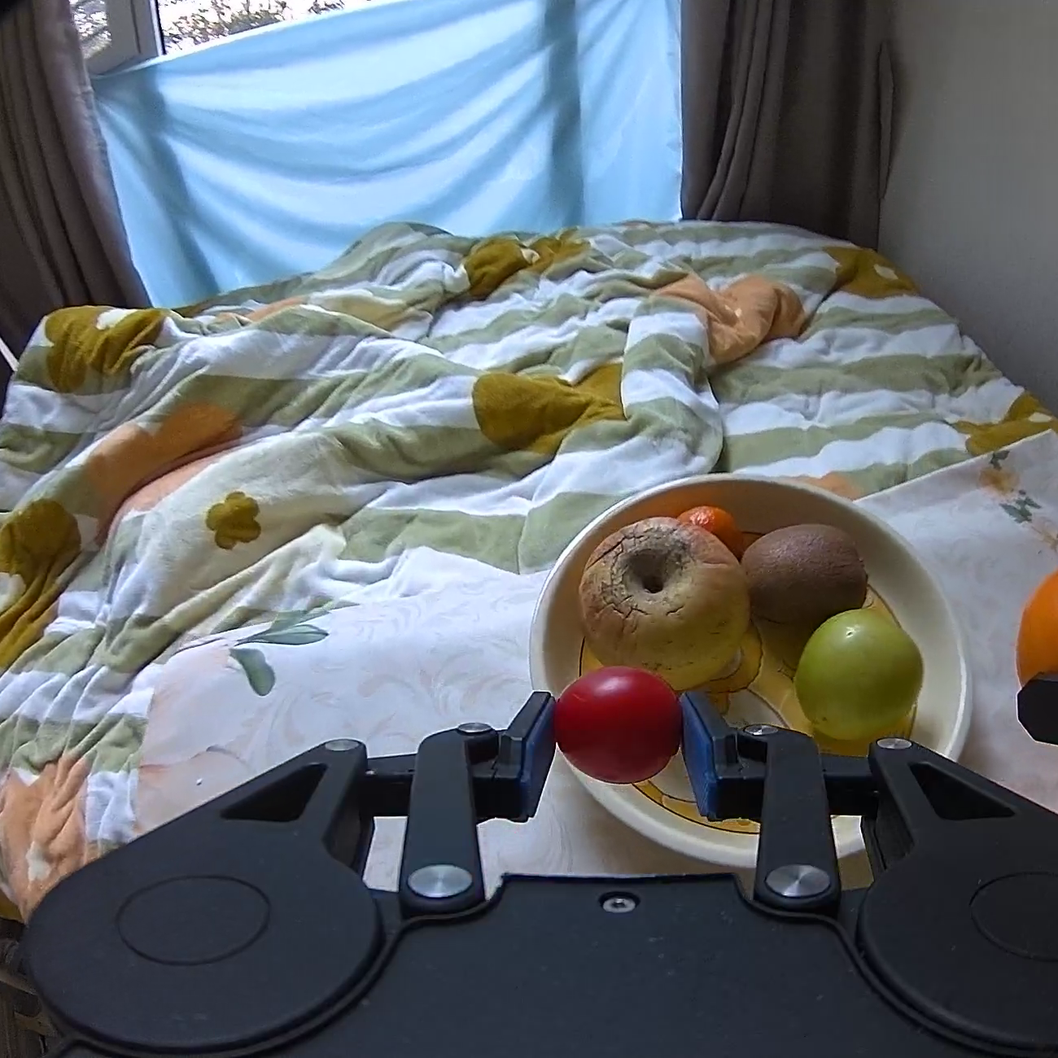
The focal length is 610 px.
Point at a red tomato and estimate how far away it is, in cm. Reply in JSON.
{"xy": [616, 718], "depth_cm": 13.4}
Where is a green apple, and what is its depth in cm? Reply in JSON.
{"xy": [860, 666], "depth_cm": 22.1}
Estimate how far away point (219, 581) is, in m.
0.537
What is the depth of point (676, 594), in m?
0.228
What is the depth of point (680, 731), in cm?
13.9
